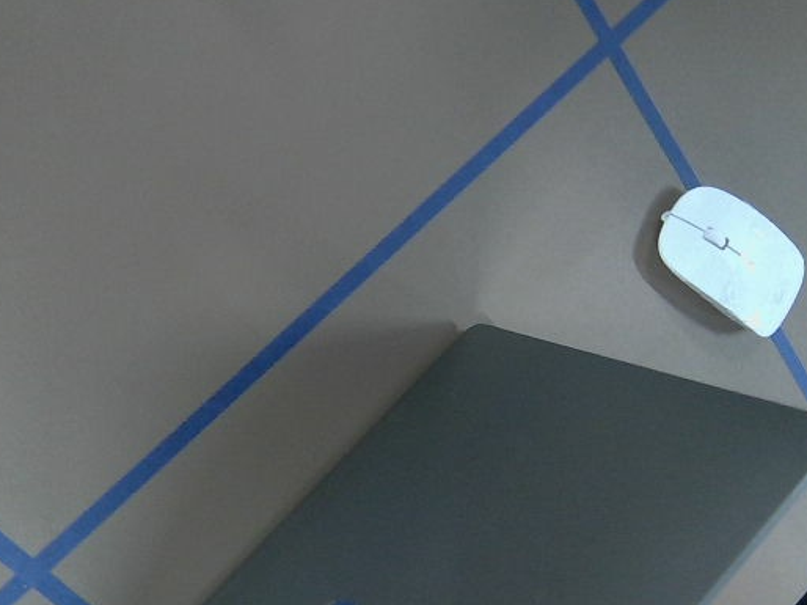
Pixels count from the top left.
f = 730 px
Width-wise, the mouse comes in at 2.3 inches.
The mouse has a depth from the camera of 16.6 inches.
